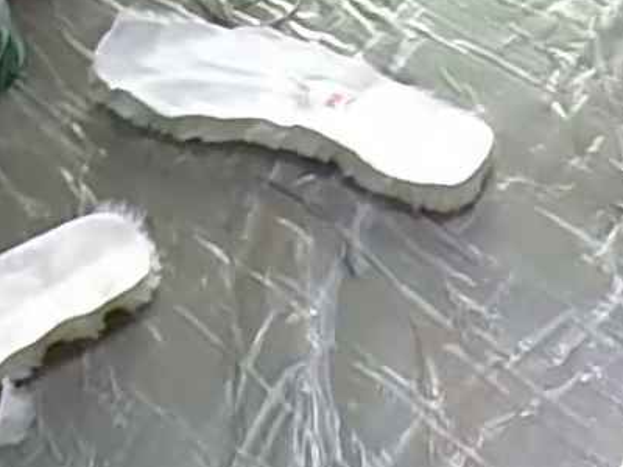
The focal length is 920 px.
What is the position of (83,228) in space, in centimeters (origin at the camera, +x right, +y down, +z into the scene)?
(-11.9, -0.3, 48.2)

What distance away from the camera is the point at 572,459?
0.39 meters

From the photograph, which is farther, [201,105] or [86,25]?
[86,25]

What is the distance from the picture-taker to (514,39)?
0.57 meters

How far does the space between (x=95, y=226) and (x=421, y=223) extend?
0.558 feet

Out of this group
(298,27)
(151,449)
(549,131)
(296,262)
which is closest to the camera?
(151,449)

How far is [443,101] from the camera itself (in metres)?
0.52

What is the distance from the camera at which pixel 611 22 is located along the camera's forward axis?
567 mm

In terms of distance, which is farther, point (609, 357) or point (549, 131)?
point (549, 131)

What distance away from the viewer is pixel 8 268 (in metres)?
0.47

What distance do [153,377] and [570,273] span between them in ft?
0.68

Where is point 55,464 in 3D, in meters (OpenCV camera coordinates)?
(-0.114, 0.103, 0.412)

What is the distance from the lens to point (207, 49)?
565 millimetres

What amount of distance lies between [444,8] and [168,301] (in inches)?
10.73

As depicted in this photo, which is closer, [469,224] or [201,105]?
[469,224]

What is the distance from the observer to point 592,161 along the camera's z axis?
0.50 m

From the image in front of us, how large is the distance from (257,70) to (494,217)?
0.17m

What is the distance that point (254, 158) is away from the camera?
1.696 feet

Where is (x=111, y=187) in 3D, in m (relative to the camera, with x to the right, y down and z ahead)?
(-0.112, -0.026, 0.518)

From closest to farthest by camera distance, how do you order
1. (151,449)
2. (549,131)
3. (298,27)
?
(151,449), (549,131), (298,27)

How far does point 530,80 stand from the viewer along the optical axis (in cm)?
55.0

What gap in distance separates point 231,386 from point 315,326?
0.05 meters

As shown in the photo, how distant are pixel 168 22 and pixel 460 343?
288mm
